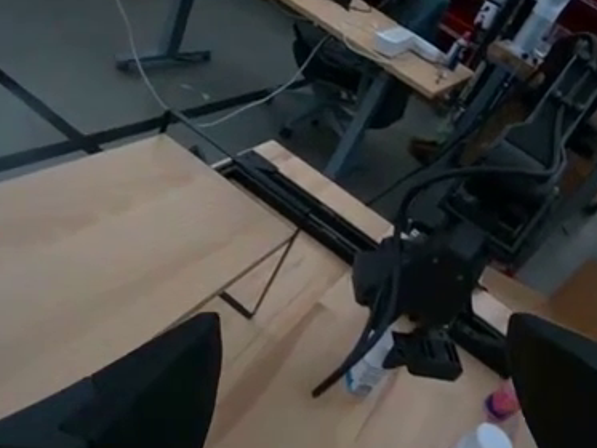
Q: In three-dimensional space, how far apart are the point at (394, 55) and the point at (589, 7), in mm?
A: 2499
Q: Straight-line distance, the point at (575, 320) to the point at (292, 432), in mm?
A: 1585
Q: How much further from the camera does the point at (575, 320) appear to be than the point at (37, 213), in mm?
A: 1337
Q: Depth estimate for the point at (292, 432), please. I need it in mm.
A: 550
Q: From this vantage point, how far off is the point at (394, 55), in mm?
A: 2196
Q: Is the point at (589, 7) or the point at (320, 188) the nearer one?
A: point at (320, 188)
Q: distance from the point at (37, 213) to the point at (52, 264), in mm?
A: 59
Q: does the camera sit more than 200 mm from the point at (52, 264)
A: Yep.
